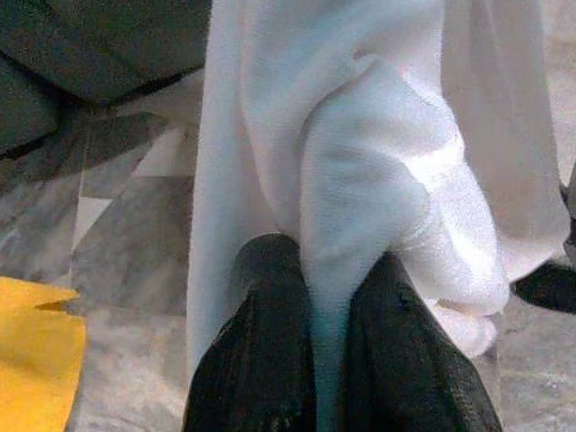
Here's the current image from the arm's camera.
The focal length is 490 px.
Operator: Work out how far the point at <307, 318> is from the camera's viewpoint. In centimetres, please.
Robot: Roughly 6.6 centimetres from the viewpoint.
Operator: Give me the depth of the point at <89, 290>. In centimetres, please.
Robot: The point at <89, 290> sits about 101.3 centimetres away.
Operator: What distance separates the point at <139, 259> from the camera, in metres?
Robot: Looks like 0.997 metres.
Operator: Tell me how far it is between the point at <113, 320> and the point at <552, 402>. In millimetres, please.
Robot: I'd say 781 millimetres.
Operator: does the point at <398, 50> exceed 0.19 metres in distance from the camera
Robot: No.
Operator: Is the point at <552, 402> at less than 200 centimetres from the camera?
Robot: Yes.
